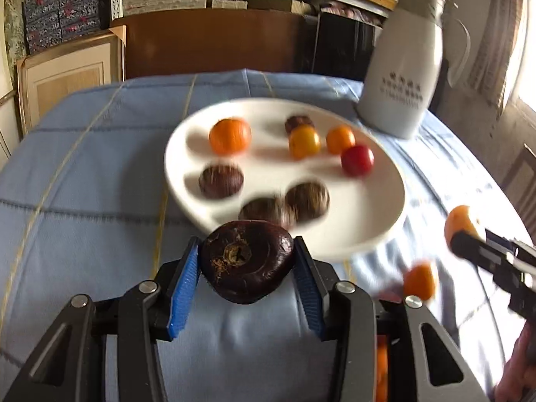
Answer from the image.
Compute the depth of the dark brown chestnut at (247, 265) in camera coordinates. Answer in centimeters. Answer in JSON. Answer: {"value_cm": 10.4}
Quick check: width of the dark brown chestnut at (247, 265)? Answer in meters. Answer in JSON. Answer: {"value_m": 0.046}
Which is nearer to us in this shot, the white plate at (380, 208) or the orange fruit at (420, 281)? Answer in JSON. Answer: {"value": "orange fruit"}
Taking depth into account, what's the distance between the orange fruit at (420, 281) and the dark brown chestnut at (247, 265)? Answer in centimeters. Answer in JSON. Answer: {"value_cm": 15.5}
